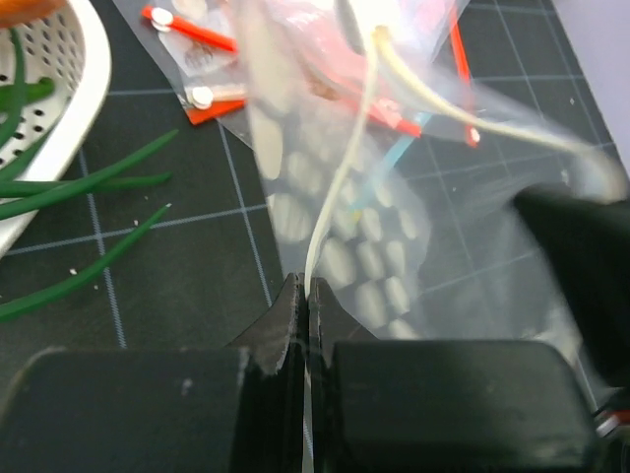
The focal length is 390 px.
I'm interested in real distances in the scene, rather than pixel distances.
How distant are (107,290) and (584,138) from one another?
23.57 inches

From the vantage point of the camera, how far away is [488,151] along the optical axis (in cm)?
43.7

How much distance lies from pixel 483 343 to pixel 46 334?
0.28 metres

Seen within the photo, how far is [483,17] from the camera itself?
50.0 centimetres

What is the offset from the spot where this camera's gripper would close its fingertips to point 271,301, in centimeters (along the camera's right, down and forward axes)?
(-3.1, 3.0, 14.7)

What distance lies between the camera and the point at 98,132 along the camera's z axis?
10.88 inches

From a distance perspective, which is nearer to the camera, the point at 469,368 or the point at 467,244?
the point at 469,368

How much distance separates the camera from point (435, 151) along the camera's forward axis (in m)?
0.40

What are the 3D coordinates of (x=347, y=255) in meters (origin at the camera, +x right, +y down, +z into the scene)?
(0.027, 0.014, 0.328)

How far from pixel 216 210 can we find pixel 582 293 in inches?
9.37

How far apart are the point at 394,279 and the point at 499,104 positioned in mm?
282

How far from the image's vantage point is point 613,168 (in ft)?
1.77

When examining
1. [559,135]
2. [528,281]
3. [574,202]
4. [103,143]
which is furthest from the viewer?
[559,135]

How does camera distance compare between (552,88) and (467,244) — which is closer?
(467,244)

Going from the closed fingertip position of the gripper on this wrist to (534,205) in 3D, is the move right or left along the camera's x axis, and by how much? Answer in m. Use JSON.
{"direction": "right", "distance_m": 0.090}

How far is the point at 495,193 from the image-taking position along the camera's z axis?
432 millimetres

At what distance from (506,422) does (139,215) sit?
0.28 m

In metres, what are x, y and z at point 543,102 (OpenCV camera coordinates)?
(0.302, -0.180, 0.507)

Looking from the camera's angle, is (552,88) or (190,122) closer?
(190,122)

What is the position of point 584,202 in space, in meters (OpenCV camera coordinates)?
(0.099, -0.013, 0.141)

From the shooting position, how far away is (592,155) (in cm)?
52.9

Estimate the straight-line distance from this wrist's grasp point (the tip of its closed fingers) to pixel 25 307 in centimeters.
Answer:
11.6

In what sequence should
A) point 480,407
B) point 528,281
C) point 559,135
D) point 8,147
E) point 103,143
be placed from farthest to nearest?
point 559,135 > point 528,281 > point 103,143 > point 8,147 > point 480,407

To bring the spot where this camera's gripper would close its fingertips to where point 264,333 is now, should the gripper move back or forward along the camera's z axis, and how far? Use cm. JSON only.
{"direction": "back", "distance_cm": 6.1}

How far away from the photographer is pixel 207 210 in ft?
0.96

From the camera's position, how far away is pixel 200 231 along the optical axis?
11.35 inches

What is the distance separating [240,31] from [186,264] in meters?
0.21
